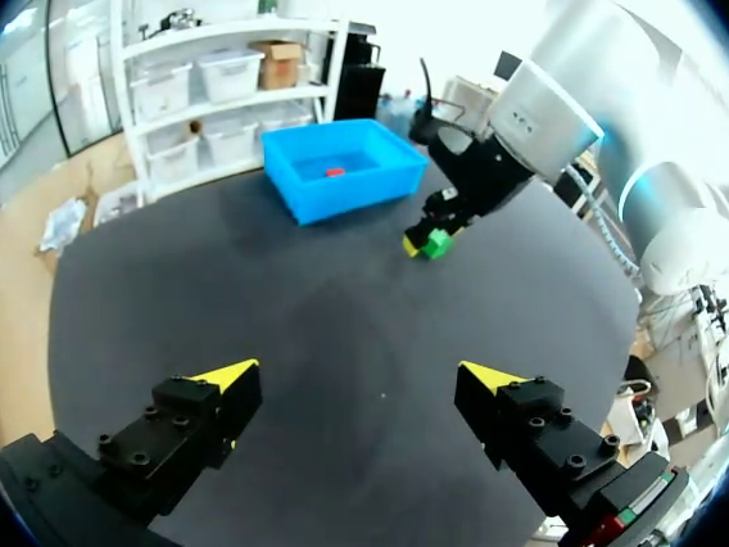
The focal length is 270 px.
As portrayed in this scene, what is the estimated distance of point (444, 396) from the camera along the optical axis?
0.261m

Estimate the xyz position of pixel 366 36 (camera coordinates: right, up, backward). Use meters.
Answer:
(0.025, 1.622, -1.331)

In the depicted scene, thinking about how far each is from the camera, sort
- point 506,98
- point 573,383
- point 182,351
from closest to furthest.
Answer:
point 506,98, point 182,351, point 573,383

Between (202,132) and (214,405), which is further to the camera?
(202,132)

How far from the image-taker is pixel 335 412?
0.233m

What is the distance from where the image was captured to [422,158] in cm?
40.9

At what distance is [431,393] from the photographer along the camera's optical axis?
0.857 feet

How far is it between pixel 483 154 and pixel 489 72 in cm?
319.7

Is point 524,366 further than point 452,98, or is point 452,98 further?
point 452,98

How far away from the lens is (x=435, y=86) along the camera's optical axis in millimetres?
2104

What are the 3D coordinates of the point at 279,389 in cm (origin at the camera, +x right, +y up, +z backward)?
(-8.1, -11.2, -23.4)

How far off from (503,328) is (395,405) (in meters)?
0.186

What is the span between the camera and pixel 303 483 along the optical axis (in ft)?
0.607

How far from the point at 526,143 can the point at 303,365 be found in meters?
0.291

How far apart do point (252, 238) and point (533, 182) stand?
2.468 ft

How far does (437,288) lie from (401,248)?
0.247 feet

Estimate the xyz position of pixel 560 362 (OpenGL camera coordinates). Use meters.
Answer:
(0.291, -0.135, -0.310)

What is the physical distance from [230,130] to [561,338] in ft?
5.224

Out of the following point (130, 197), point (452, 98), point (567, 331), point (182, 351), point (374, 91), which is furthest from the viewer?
point (452, 98)

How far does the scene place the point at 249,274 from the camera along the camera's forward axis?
0.302m

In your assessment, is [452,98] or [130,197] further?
[452,98]

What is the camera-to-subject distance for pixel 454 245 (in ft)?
1.324

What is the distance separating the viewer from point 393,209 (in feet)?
1.392
